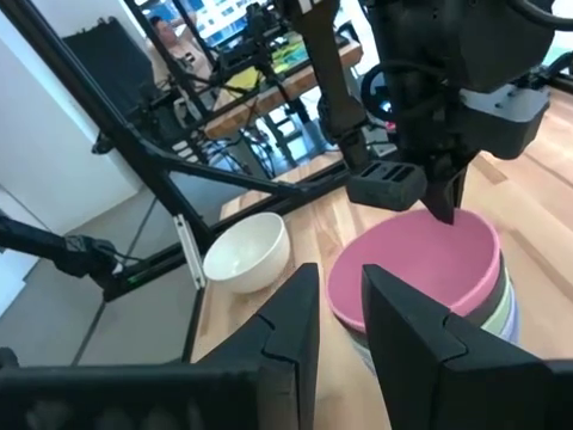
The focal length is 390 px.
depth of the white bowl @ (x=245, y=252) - 26.9 in
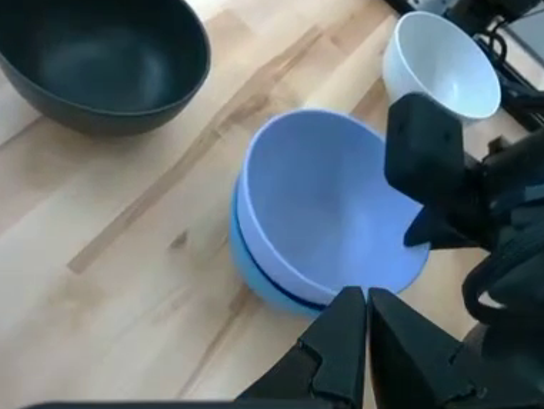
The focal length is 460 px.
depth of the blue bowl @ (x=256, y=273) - 12.4 in
